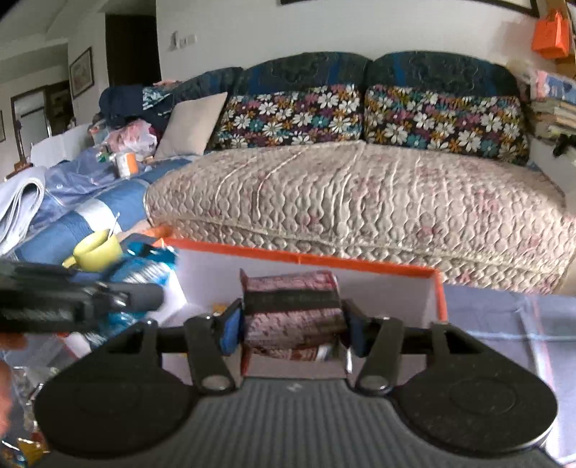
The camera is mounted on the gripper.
[request] quick check: the spot at (104, 286) or the spot at (349, 62) closer to cam?
A) the spot at (349, 62)
B) the spot at (104, 286)
[reply] B) the spot at (104, 286)
[request] How much further from the camera does the spot at (388, 65) appear to be than the spot at (98, 300)?
A) 10 centimetres
B) 95 centimetres
C) 21 centimetres
D) 45 centimetres
[reply] B) 95 centimetres
[request] I want to know how far the spot at (384, 216) is from the camera.
A) 64 centimetres
B) 106 centimetres
[reply] A) 64 centimetres
[request] Compute the depth of the spot at (413, 206) in camera coordinates.
A) 114 centimetres
B) 33 centimetres
C) 18 centimetres
D) 62 centimetres
[reply] D) 62 centimetres
[request] How far is the spot at (349, 62) located from the spot at (413, 206)?
A) 393 centimetres
B) 800 centimetres
C) 95 centimetres
D) 193 centimetres
[reply] C) 95 centimetres
